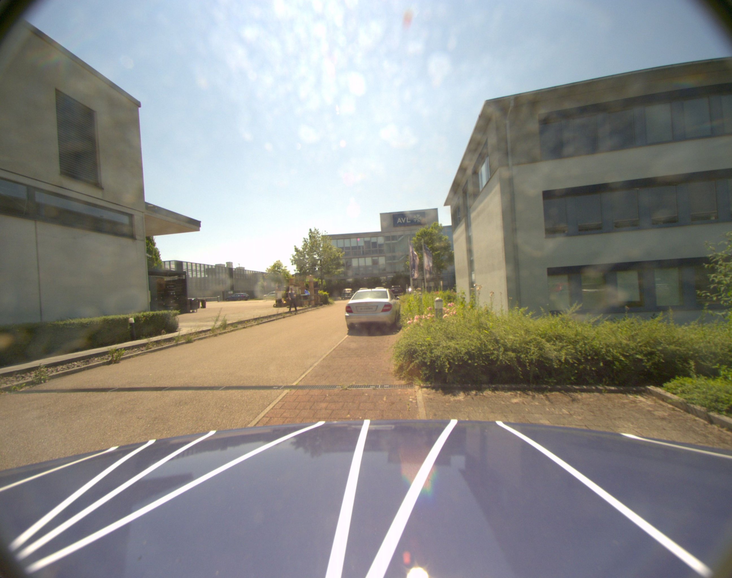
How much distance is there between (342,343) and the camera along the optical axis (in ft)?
24.8

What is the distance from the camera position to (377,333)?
8932 millimetres

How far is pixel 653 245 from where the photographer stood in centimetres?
993

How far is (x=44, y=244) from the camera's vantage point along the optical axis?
285 inches

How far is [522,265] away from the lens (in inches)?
424

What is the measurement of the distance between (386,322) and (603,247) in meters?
9.40

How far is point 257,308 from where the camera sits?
79.7 ft

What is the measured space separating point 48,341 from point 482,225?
1674 cm

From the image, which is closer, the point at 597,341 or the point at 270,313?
the point at 597,341

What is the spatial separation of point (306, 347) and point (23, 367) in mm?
6391

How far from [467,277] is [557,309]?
8.40 meters

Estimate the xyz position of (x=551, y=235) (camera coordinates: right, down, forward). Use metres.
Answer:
(7.69, -2.34, 10.72)

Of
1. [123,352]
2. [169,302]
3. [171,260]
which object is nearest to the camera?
[123,352]

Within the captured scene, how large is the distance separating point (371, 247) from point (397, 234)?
5208mm

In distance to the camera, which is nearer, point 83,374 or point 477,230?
point 83,374

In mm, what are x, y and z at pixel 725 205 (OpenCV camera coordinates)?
(13411, -3241, 9629)

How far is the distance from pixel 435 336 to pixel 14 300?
415 inches

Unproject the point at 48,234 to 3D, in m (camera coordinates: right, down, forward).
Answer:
(-9.12, -1.64, 7.36)

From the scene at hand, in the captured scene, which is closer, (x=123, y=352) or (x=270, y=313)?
(x=123, y=352)

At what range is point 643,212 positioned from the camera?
33.1 ft

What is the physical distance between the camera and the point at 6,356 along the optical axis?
5.66m

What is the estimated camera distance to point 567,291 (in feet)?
35.2

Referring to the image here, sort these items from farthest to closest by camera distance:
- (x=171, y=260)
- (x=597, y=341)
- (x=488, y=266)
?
(x=171, y=260), (x=488, y=266), (x=597, y=341)
